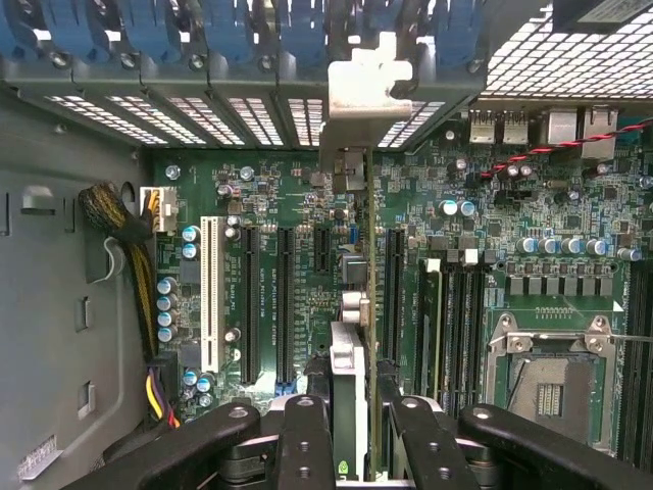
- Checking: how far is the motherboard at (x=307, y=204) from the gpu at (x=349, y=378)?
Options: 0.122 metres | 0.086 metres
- 0.122 metres
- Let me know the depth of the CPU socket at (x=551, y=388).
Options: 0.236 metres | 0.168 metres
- 0.236 metres
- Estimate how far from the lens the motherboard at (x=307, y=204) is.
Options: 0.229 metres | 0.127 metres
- 0.229 metres
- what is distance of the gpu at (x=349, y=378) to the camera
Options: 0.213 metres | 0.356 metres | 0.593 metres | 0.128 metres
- 0.128 metres
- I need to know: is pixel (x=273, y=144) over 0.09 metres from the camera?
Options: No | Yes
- Yes
